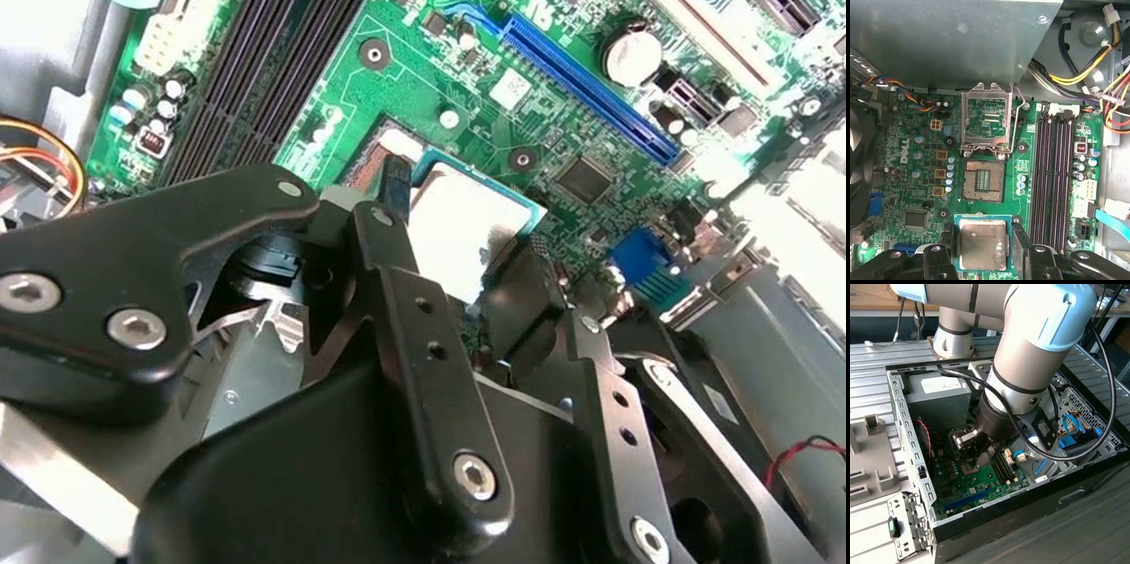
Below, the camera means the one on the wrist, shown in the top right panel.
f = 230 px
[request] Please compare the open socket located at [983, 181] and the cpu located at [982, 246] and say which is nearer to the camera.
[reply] The cpu.
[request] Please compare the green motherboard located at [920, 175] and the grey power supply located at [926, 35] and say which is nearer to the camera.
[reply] The grey power supply.
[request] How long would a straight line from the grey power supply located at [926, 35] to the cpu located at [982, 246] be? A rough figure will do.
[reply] Around 14cm.
